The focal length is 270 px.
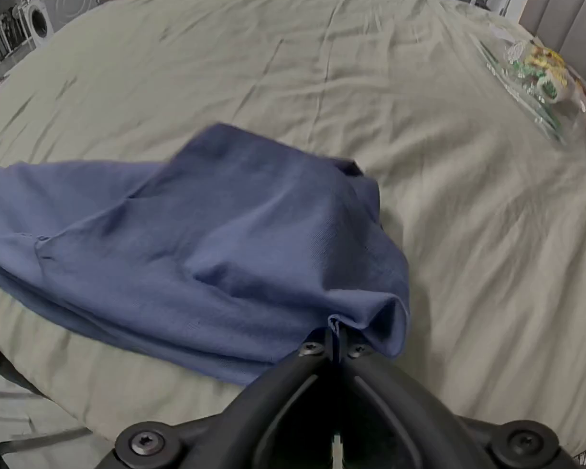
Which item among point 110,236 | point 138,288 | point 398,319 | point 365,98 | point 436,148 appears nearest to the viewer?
point 398,319

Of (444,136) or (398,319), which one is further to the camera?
(444,136)

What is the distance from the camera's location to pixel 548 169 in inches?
8.26

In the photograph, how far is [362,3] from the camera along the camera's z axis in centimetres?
44.0

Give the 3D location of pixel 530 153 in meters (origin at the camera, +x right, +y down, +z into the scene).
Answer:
(0.272, -0.091, 0.221)

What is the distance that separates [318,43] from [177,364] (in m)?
0.41

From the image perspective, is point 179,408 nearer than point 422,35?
Yes

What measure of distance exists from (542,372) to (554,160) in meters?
0.26

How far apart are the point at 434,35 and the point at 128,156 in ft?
1.72

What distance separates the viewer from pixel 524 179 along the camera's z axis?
204 millimetres

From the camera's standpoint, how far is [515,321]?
147mm

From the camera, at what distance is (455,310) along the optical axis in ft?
0.52

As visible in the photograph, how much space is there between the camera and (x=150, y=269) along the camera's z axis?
0.555ft

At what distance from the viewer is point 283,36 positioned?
0.34 m

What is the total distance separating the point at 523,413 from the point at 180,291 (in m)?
0.25

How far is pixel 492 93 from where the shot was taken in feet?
0.90

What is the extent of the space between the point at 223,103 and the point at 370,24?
0.33 meters

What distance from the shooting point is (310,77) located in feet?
0.92

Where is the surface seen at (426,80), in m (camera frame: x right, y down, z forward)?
(0.166, -0.199, 0.281)

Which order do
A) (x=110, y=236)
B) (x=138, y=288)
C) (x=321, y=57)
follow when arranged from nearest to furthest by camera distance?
1. (x=138, y=288)
2. (x=110, y=236)
3. (x=321, y=57)

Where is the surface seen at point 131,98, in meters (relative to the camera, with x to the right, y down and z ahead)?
(-0.214, -0.165, 0.282)

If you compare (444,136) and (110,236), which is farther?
(444,136)

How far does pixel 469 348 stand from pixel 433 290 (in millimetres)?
48
